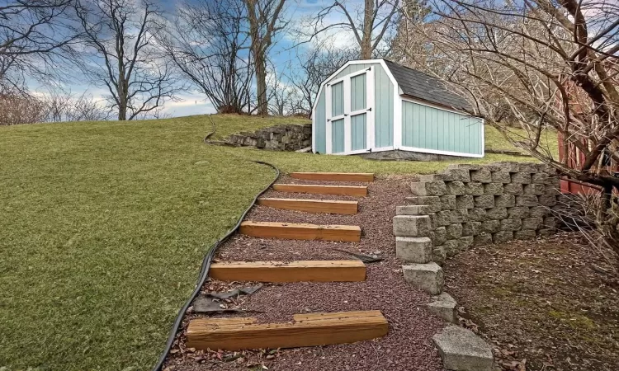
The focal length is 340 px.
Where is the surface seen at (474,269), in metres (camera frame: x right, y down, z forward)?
(1.69, 0.86, 3.51)

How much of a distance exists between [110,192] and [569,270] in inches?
197

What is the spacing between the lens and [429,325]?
198cm

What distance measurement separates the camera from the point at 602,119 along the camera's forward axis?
1830mm

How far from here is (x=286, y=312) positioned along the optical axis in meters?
1.98

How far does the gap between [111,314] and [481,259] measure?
11.6 feet

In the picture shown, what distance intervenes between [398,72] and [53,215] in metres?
7.13

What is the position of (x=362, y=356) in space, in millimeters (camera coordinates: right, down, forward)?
(271, 871, 1745)

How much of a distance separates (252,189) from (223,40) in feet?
31.6

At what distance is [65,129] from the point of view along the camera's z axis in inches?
331

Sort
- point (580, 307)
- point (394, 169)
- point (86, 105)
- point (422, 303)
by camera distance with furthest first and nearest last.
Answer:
point (86, 105), point (394, 169), point (580, 307), point (422, 303)

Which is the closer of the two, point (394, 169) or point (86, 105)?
point (394, 169)

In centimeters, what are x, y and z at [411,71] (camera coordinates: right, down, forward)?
(258, -289, 868)

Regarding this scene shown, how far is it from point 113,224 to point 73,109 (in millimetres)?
18259

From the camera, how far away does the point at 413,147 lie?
8.02m

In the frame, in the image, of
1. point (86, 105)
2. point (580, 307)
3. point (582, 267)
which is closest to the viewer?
point (580, 307)

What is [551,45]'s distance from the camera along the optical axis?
1481 millimetres

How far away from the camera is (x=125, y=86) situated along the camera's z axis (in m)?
16.7

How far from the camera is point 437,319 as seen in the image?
6.73ft

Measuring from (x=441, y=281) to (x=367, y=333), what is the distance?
0.79 meters

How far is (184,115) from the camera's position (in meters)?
12.0

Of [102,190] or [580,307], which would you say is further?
[102,190]

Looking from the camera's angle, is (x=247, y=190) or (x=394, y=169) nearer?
(x=247, y=190)
